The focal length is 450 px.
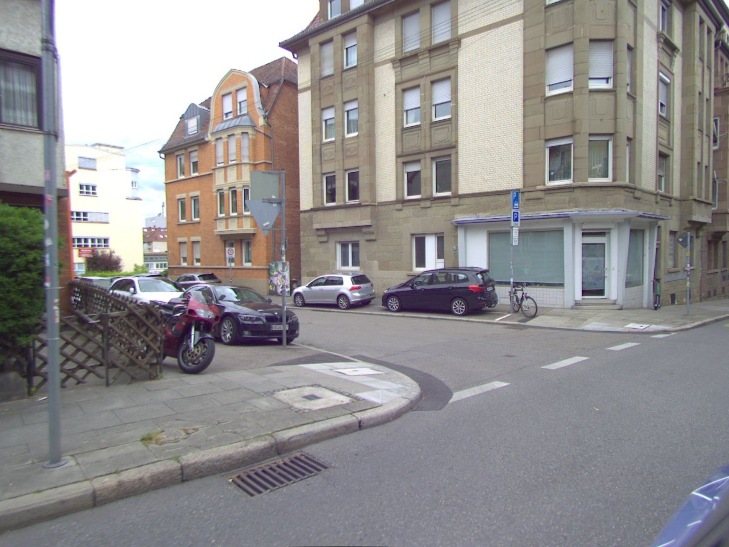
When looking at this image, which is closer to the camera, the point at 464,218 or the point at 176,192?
the point at 464,218

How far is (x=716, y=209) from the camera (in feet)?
78.9

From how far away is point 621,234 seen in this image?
1699 centimetres

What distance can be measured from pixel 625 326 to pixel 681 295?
1144 cm

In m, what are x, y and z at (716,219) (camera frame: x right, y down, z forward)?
(18.05, -2.70, 24.16)

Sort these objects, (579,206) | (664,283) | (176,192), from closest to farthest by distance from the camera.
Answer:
(579,206) < (664,283) < (176,192)

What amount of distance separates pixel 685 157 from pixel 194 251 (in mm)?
29361

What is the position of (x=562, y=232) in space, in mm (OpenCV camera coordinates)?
(7372, -1471, 17304)

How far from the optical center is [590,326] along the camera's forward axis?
13472 mm

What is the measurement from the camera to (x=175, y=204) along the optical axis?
32949 millimetres

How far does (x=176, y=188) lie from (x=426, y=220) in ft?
69.4

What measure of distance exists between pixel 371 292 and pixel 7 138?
1364 centimetres

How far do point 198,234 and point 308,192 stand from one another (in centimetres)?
1102

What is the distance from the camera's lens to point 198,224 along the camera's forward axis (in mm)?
31324

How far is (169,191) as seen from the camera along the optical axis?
3345 centimetres

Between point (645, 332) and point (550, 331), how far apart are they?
240 cm

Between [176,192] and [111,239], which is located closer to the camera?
[176,192]

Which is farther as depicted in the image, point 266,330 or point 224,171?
point 224,171

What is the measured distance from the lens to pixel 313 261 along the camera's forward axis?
974 inches

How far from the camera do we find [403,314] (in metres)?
17.2

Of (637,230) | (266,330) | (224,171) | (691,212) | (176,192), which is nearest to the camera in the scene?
(266,330)

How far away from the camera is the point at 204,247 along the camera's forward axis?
102 ft

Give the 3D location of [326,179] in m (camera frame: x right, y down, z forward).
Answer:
(-2.02, -4.74, 23.64)
